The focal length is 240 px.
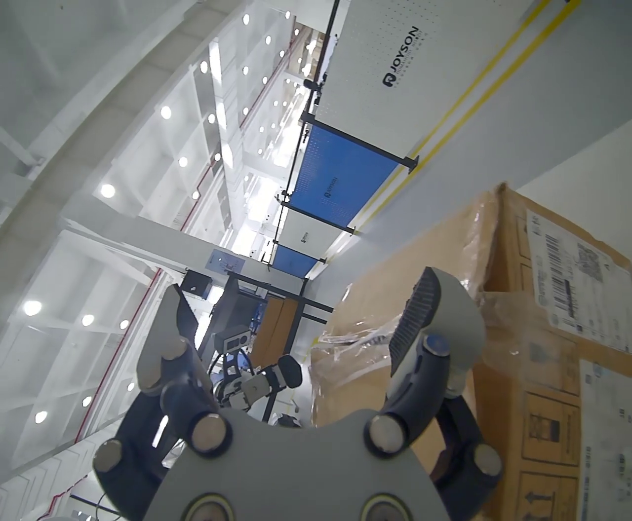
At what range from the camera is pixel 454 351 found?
0.07m

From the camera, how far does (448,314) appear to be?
0.244 feet

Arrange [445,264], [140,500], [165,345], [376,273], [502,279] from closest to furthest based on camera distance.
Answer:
[140,500] < [165,345] < [502,279] < [445,264] < [376,273]

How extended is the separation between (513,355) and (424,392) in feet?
0.27

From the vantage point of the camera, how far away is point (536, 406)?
10.0cm

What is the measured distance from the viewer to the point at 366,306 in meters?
0.29

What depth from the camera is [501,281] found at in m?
0.12

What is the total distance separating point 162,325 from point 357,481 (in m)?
0.08

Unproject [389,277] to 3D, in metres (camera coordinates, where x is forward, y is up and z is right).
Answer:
(0.261, -0.019, 0.096)

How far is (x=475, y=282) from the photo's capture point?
5.10 inches

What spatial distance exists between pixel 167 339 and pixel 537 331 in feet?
0.55

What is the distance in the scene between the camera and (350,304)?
14.05 inches

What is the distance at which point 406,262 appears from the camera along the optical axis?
240 millimetres

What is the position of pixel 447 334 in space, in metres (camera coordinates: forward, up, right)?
(0.073, -0.023, 0.045)

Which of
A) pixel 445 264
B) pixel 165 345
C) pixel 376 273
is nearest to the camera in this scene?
pixel 165 345

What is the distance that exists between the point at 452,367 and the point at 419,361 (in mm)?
14

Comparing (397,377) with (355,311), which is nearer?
(397,377)

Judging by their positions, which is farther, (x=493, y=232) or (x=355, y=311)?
(x=355, y=311)

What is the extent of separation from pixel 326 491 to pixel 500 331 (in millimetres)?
116

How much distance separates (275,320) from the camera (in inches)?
39.05

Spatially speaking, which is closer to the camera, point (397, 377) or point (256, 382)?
point (397, 377)

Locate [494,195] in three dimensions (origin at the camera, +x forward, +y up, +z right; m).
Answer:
(0.148, 0.044, 0.128)

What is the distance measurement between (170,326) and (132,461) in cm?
4.1
